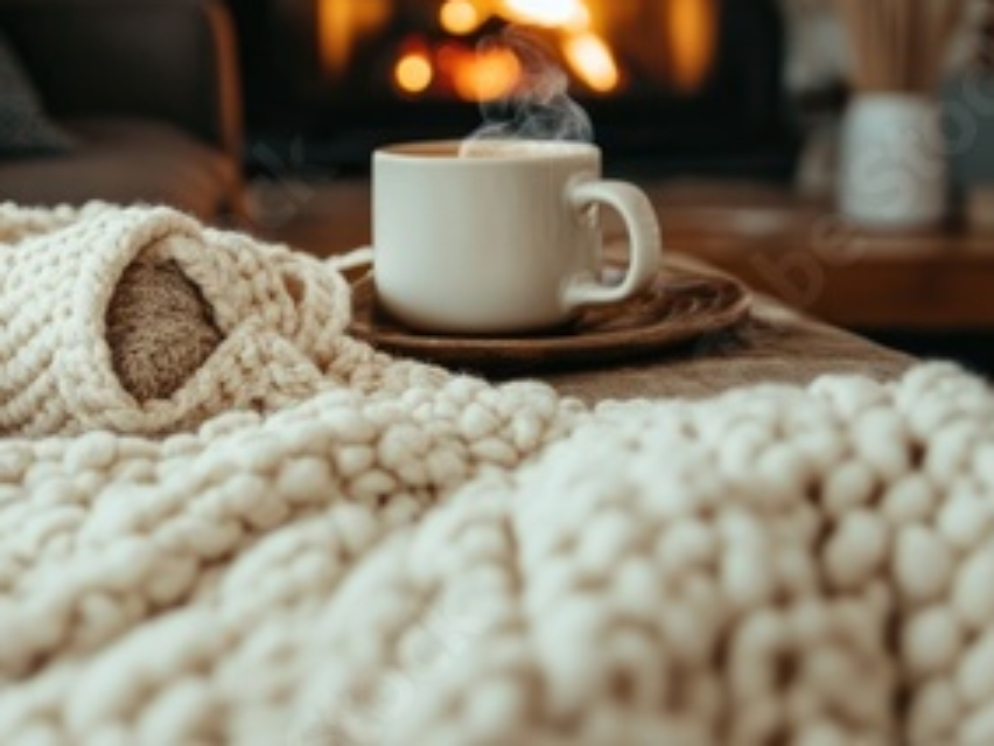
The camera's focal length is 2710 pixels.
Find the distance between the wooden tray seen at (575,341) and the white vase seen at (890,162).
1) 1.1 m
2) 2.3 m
1) 1.1 m
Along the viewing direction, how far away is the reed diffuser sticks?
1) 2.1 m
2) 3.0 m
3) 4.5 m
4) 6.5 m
1) 2.1 m
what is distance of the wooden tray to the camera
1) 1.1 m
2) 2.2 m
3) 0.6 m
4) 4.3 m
1) 1.1 m
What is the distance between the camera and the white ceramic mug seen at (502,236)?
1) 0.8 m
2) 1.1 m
2) 1.1 m
